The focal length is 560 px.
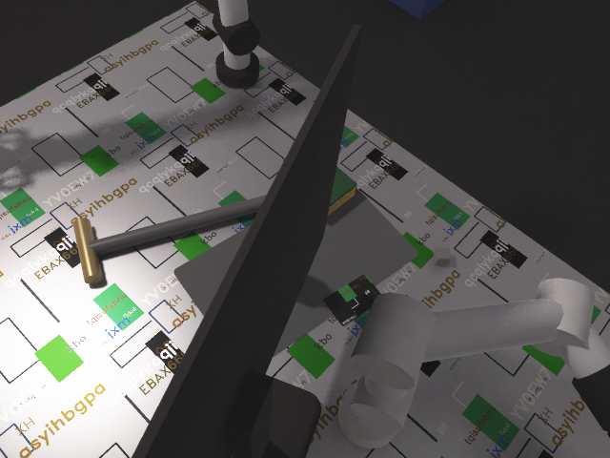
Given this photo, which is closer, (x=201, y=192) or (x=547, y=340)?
(x=547, y=340)

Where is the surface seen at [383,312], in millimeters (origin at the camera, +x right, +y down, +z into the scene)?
(79, 84, 567)

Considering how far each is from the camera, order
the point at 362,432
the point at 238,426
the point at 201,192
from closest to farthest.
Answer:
the point at 238,426
the point at 362,432
the point at 201,192

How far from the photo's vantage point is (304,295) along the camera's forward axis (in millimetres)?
898

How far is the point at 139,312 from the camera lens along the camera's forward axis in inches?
34.03

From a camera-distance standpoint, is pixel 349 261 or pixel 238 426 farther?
pixel 349 261

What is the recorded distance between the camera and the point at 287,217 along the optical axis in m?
0.469

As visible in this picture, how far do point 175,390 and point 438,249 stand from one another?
68.5cm

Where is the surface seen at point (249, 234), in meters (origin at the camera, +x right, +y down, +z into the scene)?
(-0.038, 0.004, 0.383)

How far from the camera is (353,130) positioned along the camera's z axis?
1.096 metres

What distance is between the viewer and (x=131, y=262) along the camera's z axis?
90.9 centimetres

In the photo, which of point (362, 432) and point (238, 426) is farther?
point (362, 432)

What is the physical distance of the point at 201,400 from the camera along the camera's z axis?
0.388m

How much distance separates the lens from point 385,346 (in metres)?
0.541

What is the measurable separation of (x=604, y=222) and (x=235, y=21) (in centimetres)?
156.5

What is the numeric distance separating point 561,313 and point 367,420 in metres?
0.268

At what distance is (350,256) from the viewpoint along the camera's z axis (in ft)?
3.092

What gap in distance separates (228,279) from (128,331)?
0.543m

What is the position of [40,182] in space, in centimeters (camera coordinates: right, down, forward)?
(-46.0, -8.0, 98.0)

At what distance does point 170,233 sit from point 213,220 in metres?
0.073

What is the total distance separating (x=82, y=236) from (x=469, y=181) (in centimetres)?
149.7

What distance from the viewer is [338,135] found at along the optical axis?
602mm

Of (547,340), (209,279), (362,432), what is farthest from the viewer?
(209,279)
